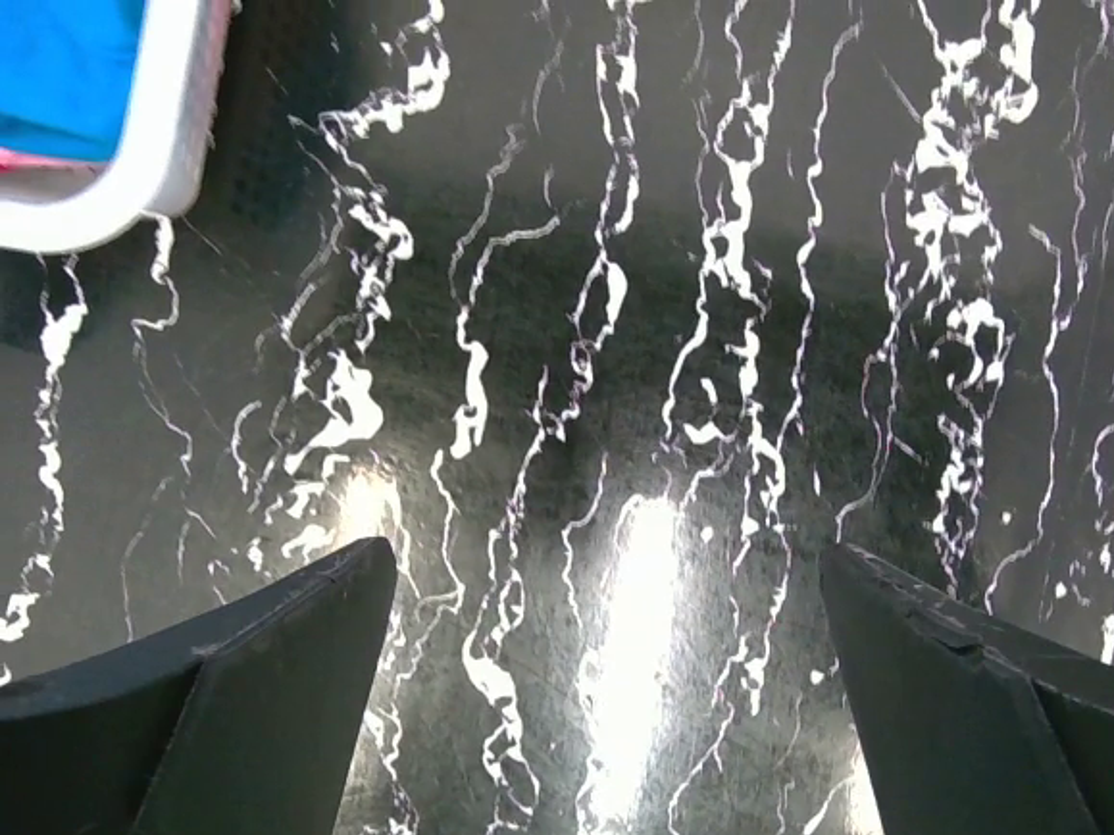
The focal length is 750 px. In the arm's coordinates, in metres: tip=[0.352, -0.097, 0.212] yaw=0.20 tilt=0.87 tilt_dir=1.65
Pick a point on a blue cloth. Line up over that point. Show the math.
Blue cloth: at (66, 49)
Spot straight below the gripper: (554, 508)
Offset right in the picture ≈ -0.164 m
Offset up in the picture ≈ 0.153 m
Picture right, in the arm's axes = (cos(yaw), sin(yaw)) = (cos(0.20), sin(0.20)) = (0.980, 0.199)
Picture up, in the arm's axes = (-sin(yaw), cos(yaw)) = (-0.199, 0.980)
Move = offset right × picture right + offset up × picture up = -0.164 × (0.980, 0.199) + 0.153 × (-0.199, 0.980) = (-0.191, 0.117) m
New position = tip + move = (0.352, -0.097) + (-0.191, 0.117) = (0.161, 0.020) m
Distance to move = √((-0.191)² + 0.117²) = 0.224 m
Lined up to begin with (within 0.02 m)? 0.224 ≥ 0.02, so no
